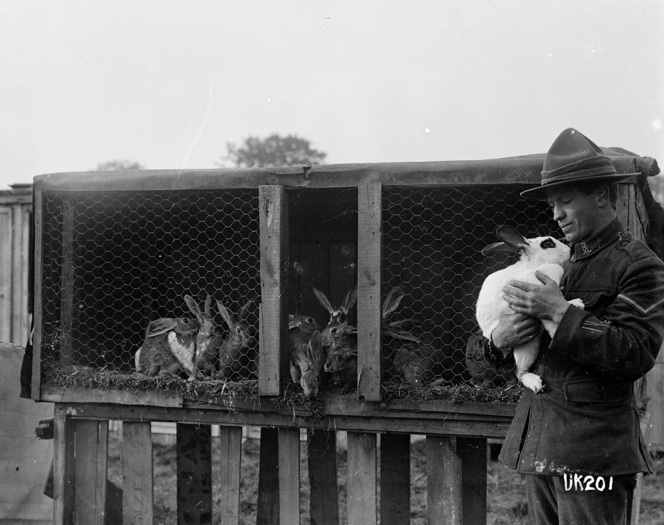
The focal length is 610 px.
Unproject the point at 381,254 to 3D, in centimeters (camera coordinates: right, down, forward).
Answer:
(25, -4, 310)

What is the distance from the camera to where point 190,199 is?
3842 millimetres

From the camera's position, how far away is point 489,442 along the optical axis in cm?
621

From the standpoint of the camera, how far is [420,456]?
21.6 ft

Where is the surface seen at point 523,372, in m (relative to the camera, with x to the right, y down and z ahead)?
(0.64, 0.37, 2.04)

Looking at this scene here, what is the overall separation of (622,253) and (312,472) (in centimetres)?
249

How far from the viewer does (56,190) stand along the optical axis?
3.52 m

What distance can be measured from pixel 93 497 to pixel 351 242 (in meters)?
2.31

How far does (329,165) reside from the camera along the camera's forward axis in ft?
10.4

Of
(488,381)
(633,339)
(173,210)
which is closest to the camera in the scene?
(633,339)

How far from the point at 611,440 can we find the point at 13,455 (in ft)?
13.3

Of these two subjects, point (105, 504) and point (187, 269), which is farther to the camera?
point (187, 269)

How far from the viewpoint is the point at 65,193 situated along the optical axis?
3627 millimetres

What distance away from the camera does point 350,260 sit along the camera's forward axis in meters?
4.38

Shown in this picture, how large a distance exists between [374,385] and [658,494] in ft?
12.1

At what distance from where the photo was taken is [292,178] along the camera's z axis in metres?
3.20

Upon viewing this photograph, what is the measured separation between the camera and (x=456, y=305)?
13.6 ft

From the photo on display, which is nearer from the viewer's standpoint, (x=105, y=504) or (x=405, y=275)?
(x=105, y=504)

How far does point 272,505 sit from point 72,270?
1.94 m

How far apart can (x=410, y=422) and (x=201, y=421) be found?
1171 millimetres

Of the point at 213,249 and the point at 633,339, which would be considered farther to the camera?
the point at 213,249

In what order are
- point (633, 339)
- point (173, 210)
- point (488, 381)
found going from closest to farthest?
point (633, 339), point (488, 381), point (173, 210)

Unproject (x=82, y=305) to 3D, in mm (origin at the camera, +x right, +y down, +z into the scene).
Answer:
(-1590, 276, 3895)
